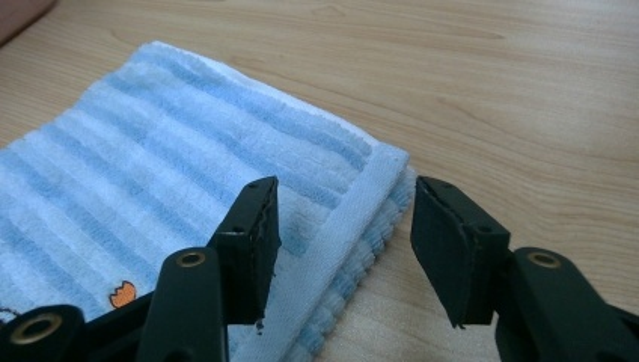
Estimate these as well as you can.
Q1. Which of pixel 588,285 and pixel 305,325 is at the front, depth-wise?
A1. Pixel 588,285.

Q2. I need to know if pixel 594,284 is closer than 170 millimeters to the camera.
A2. Yes.

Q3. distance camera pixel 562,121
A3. 147 millimeters.

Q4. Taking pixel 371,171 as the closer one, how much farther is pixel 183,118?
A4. 29 millimeters.

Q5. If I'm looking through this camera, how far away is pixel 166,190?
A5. 125 millimeters.

